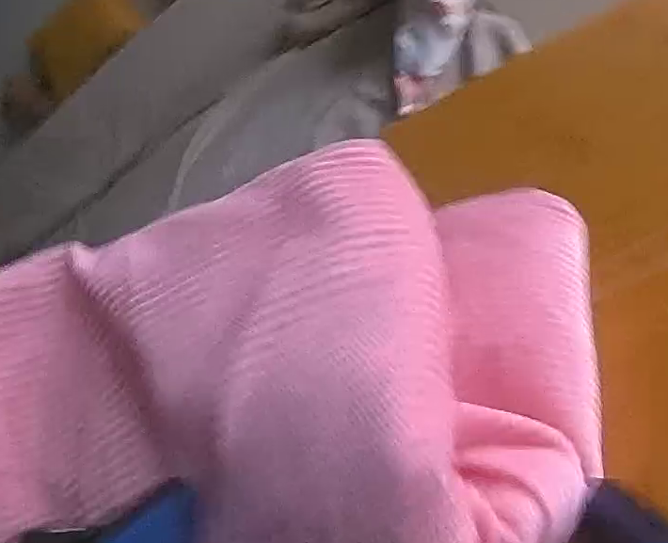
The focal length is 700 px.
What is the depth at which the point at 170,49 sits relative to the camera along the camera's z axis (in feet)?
5.525

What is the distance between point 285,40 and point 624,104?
134.6 centimetres

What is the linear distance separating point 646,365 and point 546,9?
764 mm

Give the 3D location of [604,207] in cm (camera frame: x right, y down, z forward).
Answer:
(9.9, -2.5, 24.5)

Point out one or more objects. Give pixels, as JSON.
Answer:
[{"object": "pink ribbed garment", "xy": [284, 380]}]

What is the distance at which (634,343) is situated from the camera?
186 millimetres

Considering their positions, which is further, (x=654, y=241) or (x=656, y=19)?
(x=656, y=19)

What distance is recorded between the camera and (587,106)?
0.314 meters

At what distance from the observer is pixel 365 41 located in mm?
1126

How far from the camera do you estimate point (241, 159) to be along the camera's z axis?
111.5 centimetres

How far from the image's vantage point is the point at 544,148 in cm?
31.0

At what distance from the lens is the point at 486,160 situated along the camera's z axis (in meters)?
0.337

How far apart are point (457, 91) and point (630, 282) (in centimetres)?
26.1

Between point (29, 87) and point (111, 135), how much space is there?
42.5 centimetres

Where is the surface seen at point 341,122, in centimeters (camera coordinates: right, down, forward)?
(1.0, -21.2, 99.2)

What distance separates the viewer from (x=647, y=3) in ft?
1.208
